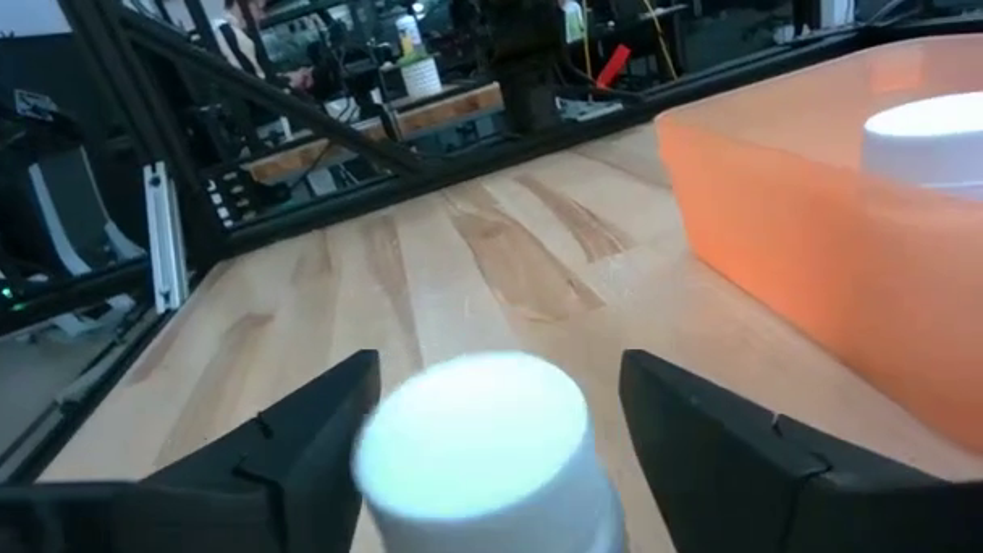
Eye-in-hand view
to reach the orange basket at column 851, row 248 do the jaws go right? yes
How far should the end effector advance along its axis to be level with the orange basket in cm? Reply in plain English. Close to 4.4 centimetres.
